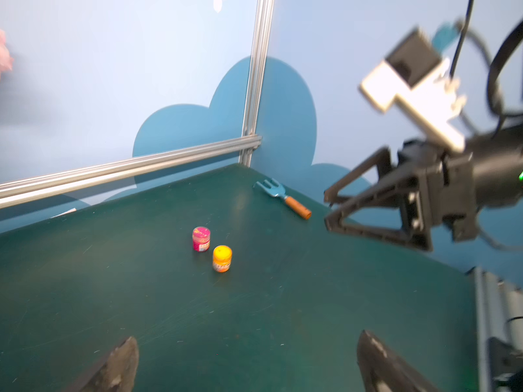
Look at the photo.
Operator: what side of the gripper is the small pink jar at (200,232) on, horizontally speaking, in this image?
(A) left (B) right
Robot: A
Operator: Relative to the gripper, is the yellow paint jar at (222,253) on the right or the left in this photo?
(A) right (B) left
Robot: B
